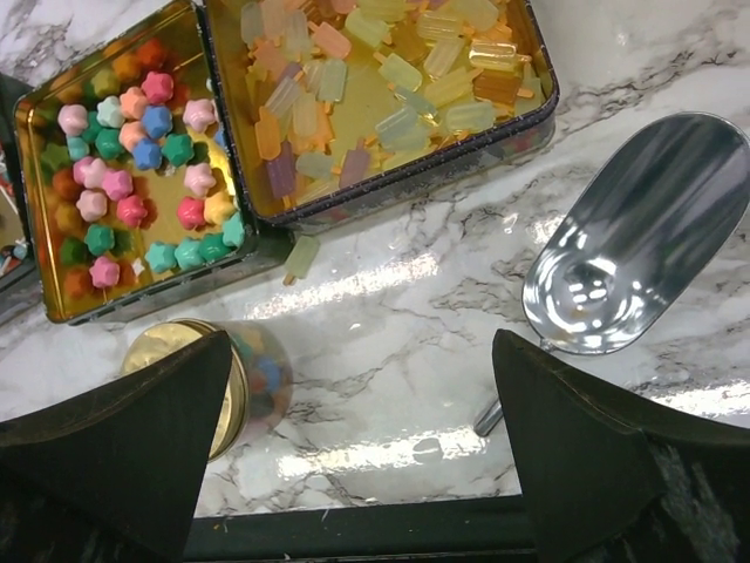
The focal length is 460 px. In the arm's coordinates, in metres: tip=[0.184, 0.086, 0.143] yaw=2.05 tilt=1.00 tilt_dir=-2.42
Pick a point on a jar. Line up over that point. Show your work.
Jar: pixel (259, 387)
Going straight down, the gripper lands at: (447, 334)
Gap right in the image ≈ -0.101 m
Gap up in the image ≈ -0.029 m
Image right, in the arm's axes = (cos(yaw), sin(yaw)) = (cos(2.05), sin(2.05)) = (-0.461, 0.887)
Image up, in the arm's axes = (-sin(yaw), cos(yaw)) = (-0.887, -0.461)
Move = gap right × image right + gap up × image up = -0.101 × (-0.461, 0.887) + (-0.029) × (-0.887, -0.461) = (0.072, -0.076) m
New position = tip + move = (0.184, 0.086) + (0.072, -0.076) = (0.256, 0.010) m
Distance to move = √(0.072² + (-0.076)²) = 0.105 m
Lined up already (within 0.02 m)? 0.105 ≥ 0.02, so no
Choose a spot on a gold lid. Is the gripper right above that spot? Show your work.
Gold lid: pixel (162, 339)
Going straight down, the gripper lands at: (447, 334)
Gap right in the image ≈ -0.147 m
Gap up in the image ≈ 0.000 m
Image right, in the arm's axes = (cos(yaw), sin(yaw)) = (cos(2.05), sin(2.05)) = (-0.461, 0.887)
Image up, in the arm's axes = (-sin(yaw), cos(yaw)) = (-0.887, -0.461)
Move = gap right × image right + gap up × image up = -0.147 × (-0.461, 0.887) + 0.000 × (-0.887, -0.461) = (0.068, -0.130) m
New position = tip + move = (0.184, 0.086) + (0.068, -0.130) = (0.252, -0.044) m
Distance to move = √(0.068² + (-0.130)²) = 0.147 m
Lined up (within 0.02 m)? 0.147 ≥ 0.02, so no
